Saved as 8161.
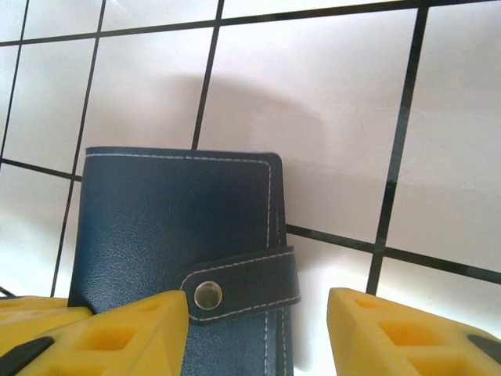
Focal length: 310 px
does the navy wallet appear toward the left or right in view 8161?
Left
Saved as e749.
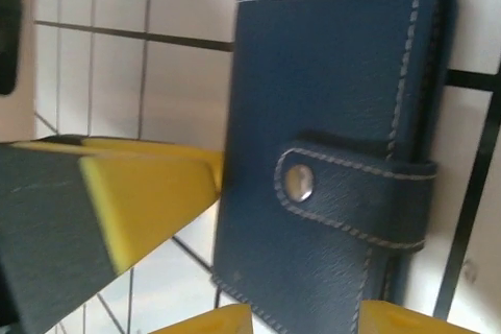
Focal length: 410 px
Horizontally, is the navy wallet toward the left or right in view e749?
Right
